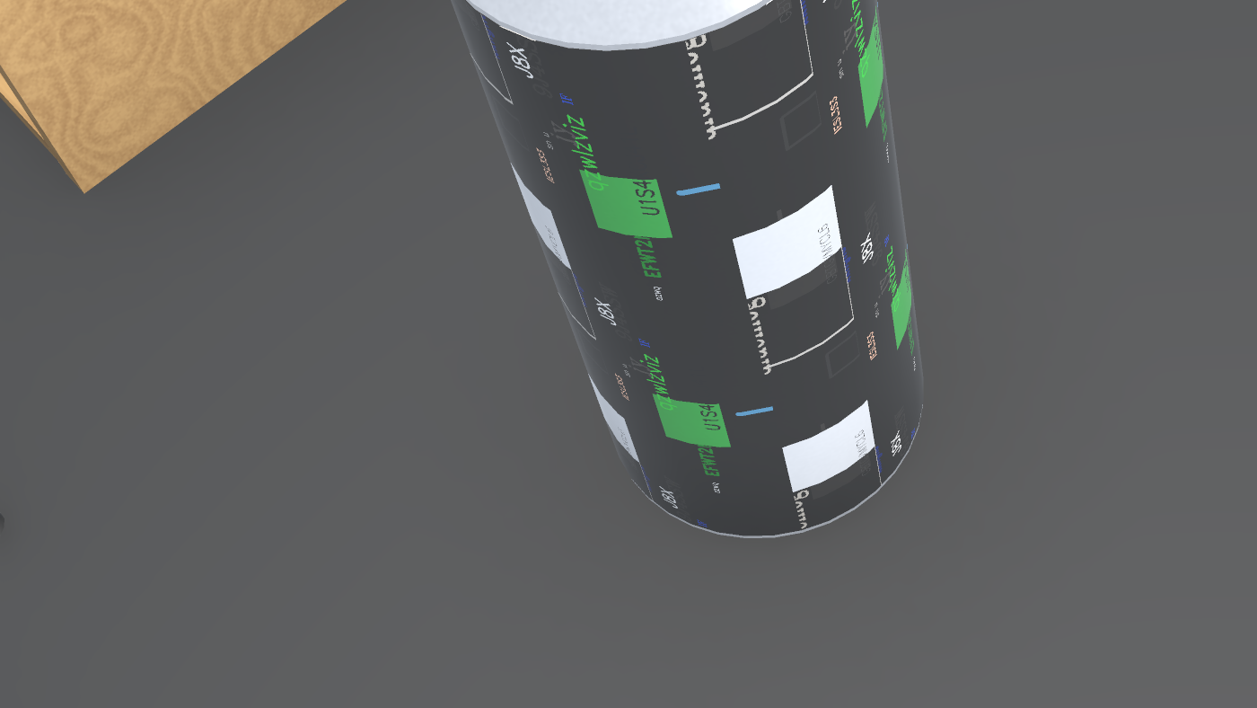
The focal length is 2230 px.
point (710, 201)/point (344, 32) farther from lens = Point (344, 32)
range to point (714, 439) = 33.4cm
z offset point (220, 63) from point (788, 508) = 7.9cm
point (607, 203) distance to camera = 28.5cm
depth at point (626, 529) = 37.1cm
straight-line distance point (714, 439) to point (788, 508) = 2.5cm
